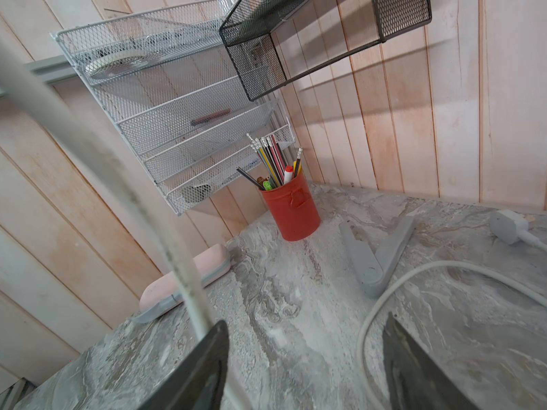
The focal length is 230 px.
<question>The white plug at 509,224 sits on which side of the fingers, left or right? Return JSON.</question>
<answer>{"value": "right"}</answer>
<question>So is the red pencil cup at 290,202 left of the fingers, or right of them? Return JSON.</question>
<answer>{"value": "left"}</answer>
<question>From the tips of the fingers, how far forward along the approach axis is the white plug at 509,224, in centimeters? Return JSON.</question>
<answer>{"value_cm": 17.4}</answer>
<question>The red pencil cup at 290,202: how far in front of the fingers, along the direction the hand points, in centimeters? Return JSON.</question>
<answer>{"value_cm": 32.5}</answer>
